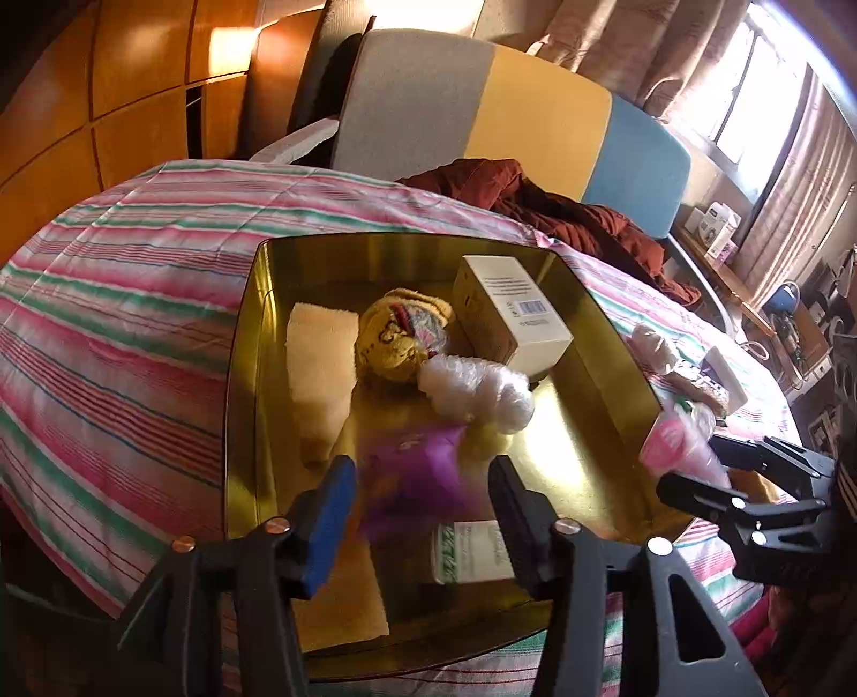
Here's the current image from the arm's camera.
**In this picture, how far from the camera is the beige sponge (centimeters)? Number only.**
15.2

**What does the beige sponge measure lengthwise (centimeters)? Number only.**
8.6

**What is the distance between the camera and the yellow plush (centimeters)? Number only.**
19.0

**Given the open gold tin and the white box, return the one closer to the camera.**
open gold tin

